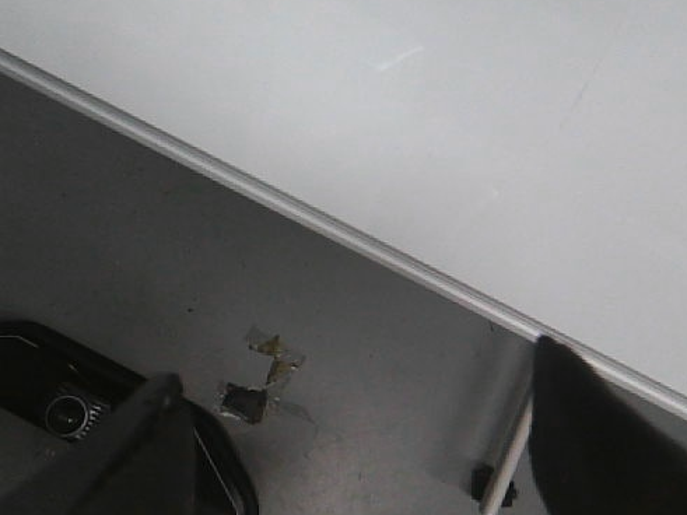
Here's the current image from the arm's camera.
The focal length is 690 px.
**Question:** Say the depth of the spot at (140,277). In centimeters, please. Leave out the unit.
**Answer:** 109.7

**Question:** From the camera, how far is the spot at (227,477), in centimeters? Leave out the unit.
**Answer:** 100.7

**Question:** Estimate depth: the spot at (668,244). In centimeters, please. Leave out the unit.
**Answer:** 35.7

